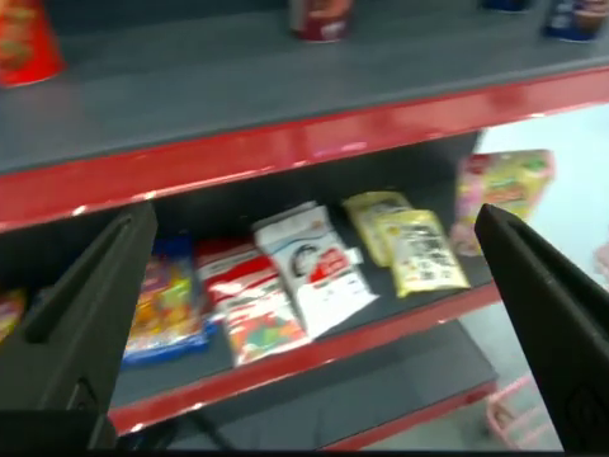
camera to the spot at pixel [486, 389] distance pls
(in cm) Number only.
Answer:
105.3
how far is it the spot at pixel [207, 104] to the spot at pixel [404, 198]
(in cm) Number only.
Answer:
61.0
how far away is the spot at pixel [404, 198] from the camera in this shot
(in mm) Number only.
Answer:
908
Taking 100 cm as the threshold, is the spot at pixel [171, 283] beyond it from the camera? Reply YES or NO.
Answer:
NO
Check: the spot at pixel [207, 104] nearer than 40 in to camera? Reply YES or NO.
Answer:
YES
